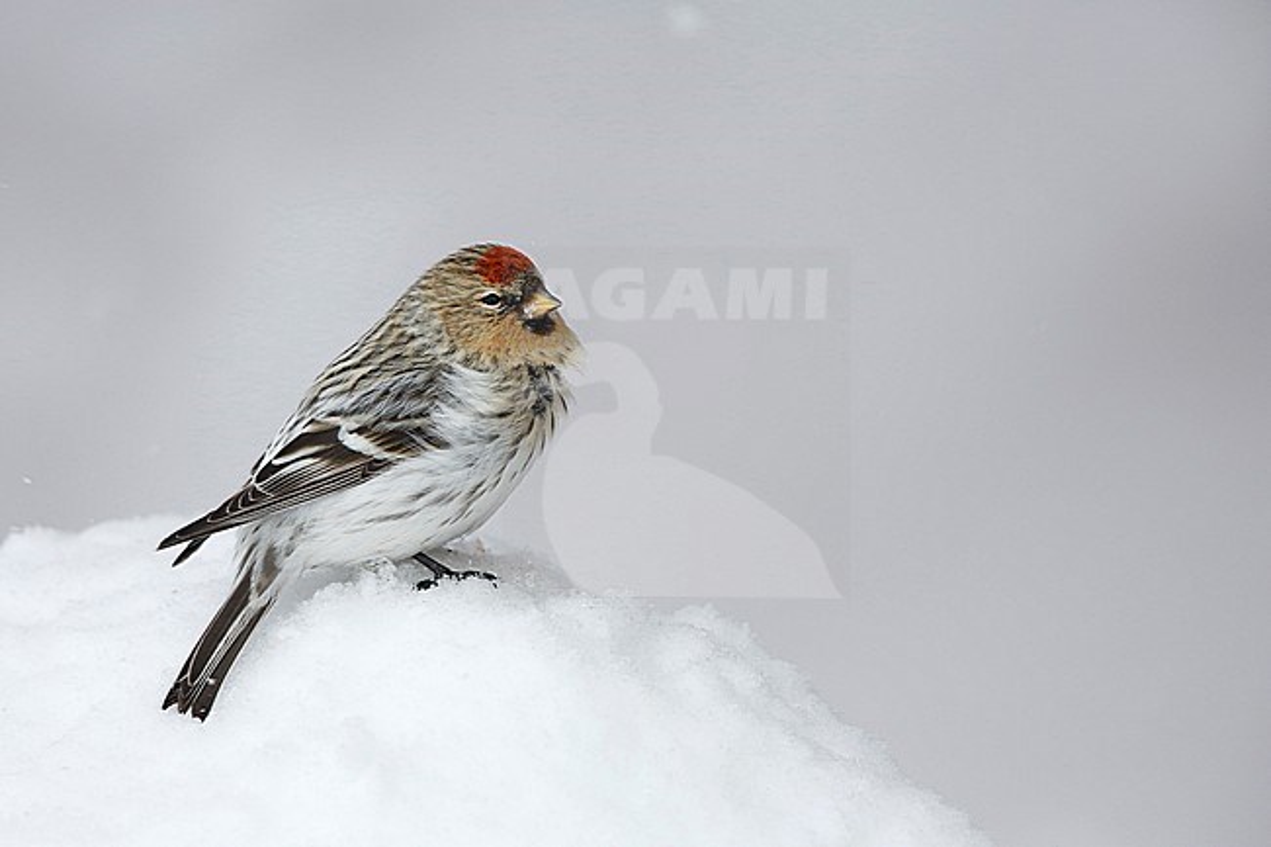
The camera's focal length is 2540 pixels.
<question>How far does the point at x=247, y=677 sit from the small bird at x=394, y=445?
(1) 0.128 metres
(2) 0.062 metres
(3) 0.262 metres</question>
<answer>(2) 0.062 metres</answer>
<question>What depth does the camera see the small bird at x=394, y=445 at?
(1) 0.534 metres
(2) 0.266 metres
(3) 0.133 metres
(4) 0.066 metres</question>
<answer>(1) 0.534 metres</answer>
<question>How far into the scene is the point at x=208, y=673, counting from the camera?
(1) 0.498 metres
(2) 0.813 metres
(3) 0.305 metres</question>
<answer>(1) 0.498 metres</answer>
